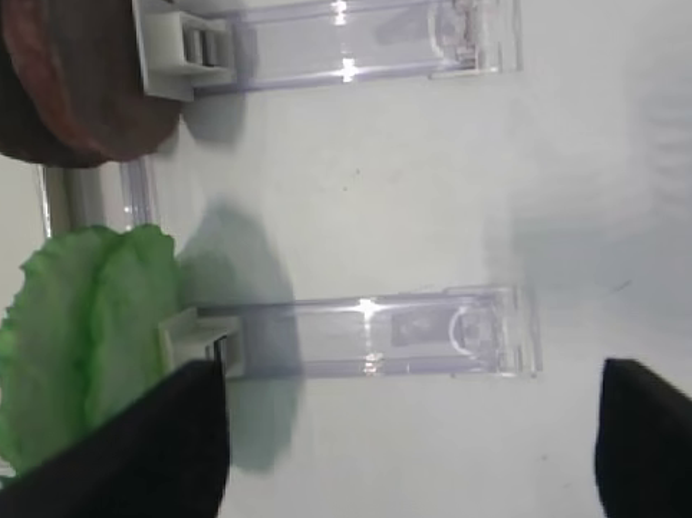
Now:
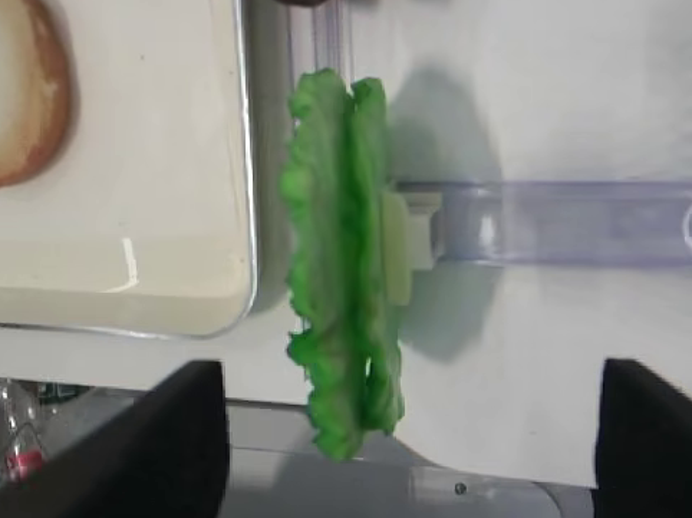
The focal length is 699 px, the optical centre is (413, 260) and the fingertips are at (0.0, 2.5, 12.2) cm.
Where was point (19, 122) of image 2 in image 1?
out of view
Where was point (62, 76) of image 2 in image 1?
out of view
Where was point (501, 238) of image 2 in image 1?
[297, 354]
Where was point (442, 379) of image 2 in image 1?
[260, 490]
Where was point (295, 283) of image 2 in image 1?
out of view
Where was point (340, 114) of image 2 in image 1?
[93, 266]
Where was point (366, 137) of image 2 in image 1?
[116, 284]
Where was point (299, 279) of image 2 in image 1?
[1, 427]
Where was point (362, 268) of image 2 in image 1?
[87, 406]
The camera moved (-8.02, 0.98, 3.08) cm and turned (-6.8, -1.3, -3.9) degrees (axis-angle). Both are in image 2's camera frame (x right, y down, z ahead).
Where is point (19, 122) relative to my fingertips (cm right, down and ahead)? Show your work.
In image 1: out of view, so can't triangulate
Depth ≈ 29.2 cm
Right of the camera ≈ -16.3 cm
Down from the camera ≈ -5.7 cm
Offset = (right, down, depth) - fingertips = (-16.3, -5.7, 29.2) - (0.0, 2.5, 12.2) = (-16.3, -8.2, 17.0) cm
Would the fingertips close on that exact spot? no
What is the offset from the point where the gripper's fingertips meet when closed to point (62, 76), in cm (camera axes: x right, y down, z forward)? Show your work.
In image 1: out of view, so can't triangulate
Depth ≈ 29.7 cm
Right of the camera ≈ -14.7 cm
Down from the camera ≈ -7.7 cm
Offset = (right, down, depth) - fingertips = (-14.7, -7.7, 29.7) - (0.0, 2.5, 12.2) = (-14.7, -10.2, 17.5) cm
Would the fingertips close on that exact spot? no
